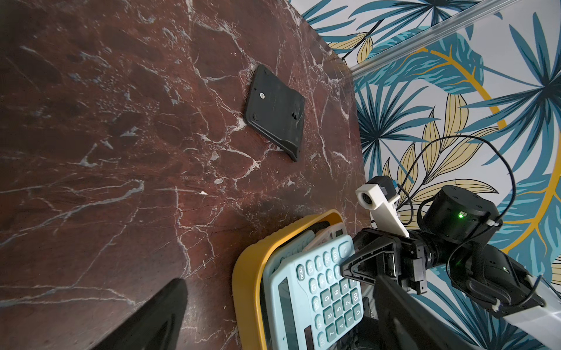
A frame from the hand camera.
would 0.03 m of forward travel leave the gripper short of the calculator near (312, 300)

yes

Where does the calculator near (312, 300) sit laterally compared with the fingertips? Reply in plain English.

Roughly 0.039 m right.

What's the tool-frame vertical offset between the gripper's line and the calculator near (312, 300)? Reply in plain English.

Offset is 0.142 m down.

